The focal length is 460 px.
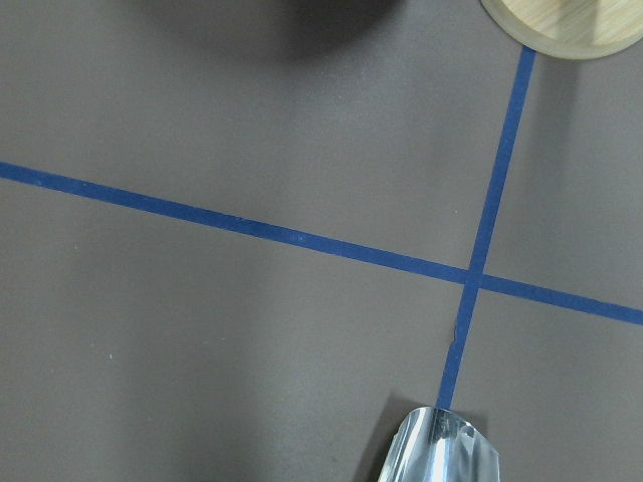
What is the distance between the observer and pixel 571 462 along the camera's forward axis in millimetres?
316

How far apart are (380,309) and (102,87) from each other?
228mm

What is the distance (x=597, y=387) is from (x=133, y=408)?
0.31 m

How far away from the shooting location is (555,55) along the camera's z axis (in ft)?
1.01

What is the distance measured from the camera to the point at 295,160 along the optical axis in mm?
302

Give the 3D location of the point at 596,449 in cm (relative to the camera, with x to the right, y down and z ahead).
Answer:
(18.8, 14.4, 31.7)

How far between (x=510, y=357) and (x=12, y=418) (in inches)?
12.84

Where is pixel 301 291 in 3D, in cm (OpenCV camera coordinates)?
(-1.4, 3.4, 30.4)

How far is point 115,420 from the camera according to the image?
0.30 meters

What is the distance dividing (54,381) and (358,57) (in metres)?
0.28

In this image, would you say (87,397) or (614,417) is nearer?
(87,397)

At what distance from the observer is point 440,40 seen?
0.31 meters

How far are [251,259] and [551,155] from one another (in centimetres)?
21.2

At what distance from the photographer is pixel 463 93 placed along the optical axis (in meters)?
0.31

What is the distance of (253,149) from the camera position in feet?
0.98

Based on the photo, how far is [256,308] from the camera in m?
0.30

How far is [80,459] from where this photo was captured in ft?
0.97

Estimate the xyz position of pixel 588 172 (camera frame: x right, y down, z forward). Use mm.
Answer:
(179, -46, 314)

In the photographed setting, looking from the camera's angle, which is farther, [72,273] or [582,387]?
[582,387]

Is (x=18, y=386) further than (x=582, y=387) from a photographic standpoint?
No
